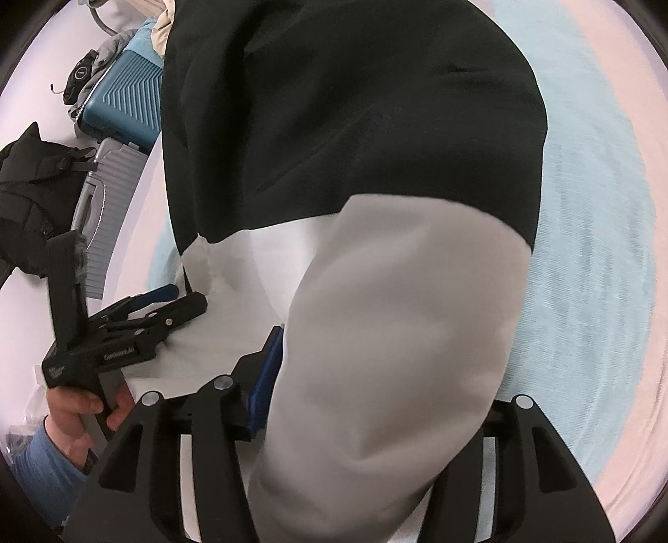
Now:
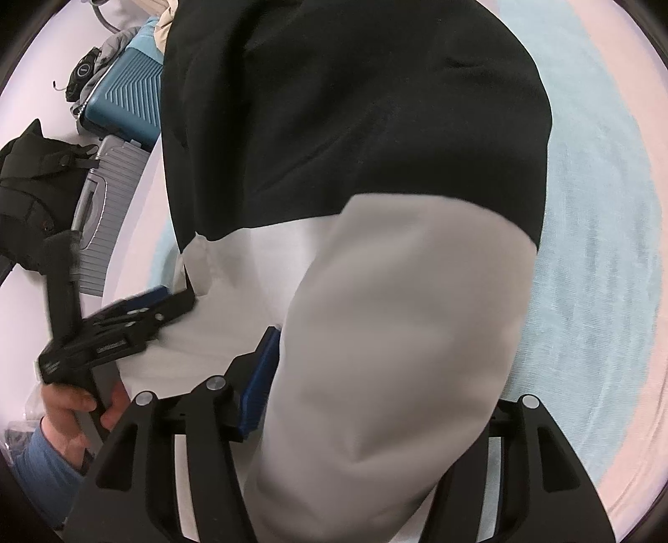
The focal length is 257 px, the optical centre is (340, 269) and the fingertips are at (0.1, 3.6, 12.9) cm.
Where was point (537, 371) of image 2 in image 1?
[533, 368]
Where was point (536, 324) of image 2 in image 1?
[531, 323]
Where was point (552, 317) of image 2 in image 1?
[547, 316]
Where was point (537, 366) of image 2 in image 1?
[533, 363]
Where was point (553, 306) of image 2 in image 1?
[548, 305]
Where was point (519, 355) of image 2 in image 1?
[515, 353]
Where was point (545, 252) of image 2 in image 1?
[539, 252]
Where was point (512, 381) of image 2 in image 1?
[508, 378]
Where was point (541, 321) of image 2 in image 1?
[536, 319]
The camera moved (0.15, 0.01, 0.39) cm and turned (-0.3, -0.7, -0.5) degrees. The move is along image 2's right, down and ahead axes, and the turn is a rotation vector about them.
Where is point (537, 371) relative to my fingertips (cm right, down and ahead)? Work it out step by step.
Match in image 1: (533, 368)
Lens distortion: too large to triangulate
Estimated depth ≈ 11.2 cm
Right of the camera ≈ 11.9 cm
Down from the camera ≈ 6.1 cm
Offset = (right, down, depth) − fingertips = (11.9, 6.1, 11.2) − (0.1, 3.6, 12.9) = (11.8, 2.5, -1.7) cm
Would closing now pinch that exact spot? no
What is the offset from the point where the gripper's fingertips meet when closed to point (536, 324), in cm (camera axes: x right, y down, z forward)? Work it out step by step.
Match in image 1: (531, 323)
Lens distortion: too large to triangulate
Estimated depth ≈ 11.9 cm
Right of the camera ≈ 11.8 cm
Down from the camera ≈ 3.3 cm
Offset = (right, down, depth) − fingertips = (11.8, 3.3, 11.9) − (0.1, 3.6, 12.9) = (11.7, -0.3, -1.0) cm
Would closing now pinch that exact spot? no
